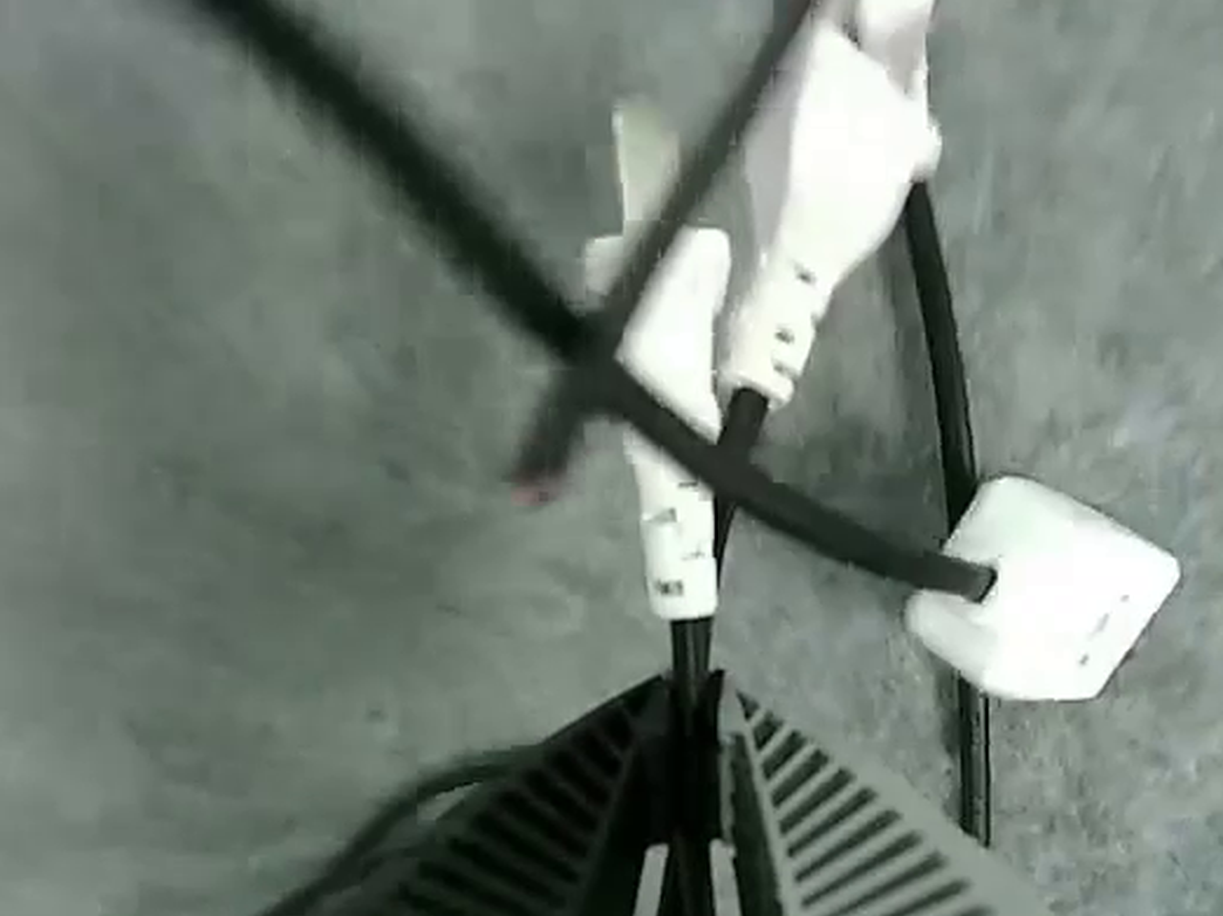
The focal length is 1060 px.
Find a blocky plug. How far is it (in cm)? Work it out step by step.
Pixel: (1046, 596)
Opposite edges: (981, 690), (1094, 510)
Apparent size = sqrt((1094 - 981)^2 + (690 - 510)^2) = 213 px
True size ≈ 3.3 cm
Depth = focal length * true size / apparent size = 1060 * 3.3 / 213 = 16.4 cm
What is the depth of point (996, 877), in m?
0.092
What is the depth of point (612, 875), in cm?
10.5
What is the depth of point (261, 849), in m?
0.232
